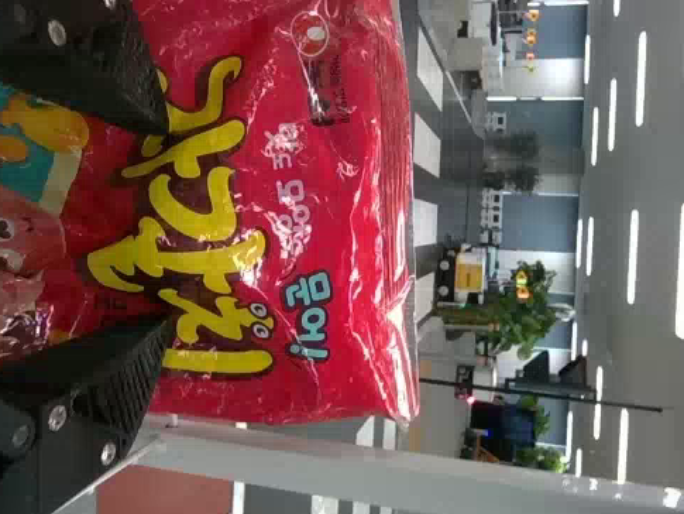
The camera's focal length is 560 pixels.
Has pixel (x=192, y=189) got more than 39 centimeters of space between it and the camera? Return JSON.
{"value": false}
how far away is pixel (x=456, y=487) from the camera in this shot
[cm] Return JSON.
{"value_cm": 20.9}
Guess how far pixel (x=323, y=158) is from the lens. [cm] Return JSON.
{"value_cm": 18.3}
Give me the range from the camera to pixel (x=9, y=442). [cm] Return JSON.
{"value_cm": 10.4}
